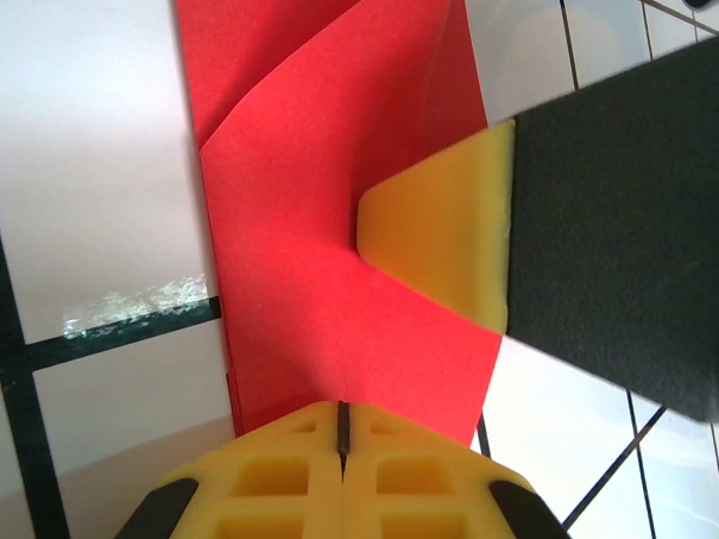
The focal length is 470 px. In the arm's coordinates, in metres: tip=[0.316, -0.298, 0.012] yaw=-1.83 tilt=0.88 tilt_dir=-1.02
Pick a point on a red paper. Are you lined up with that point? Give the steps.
Red paper: pixel (316, 205)
Going straight down, the gripper lands at: (324, 422)
Gap right in the image ~ -0.004 m
Gap up in the image ~ 0.046 m
Image right, in the arm's axes = (cos(yaw), sin(yaw)) = (cos(-1.83), sin(-1.83)) = (-0.256, -0.967)
Image up, in the arm's axes = (-sin(yaw), cos(yaw)) = (0.967, -0.256)
Move = gap right * image right + gap up * image up = -0.004 * (-0.256, -0.967) + 0.046 * (0.967, -0.256) = (0.046, -0.008) m
Target = tip + move = (0.316, -0.298) + (0.046, -0.008) = (0.362, -0.306) m
Length of the move = sqrt(0.046**2 + (-0.008)**2) = 0.047 m
Lined up (within 0.02 m)? 0.047 >= 0.02, so no
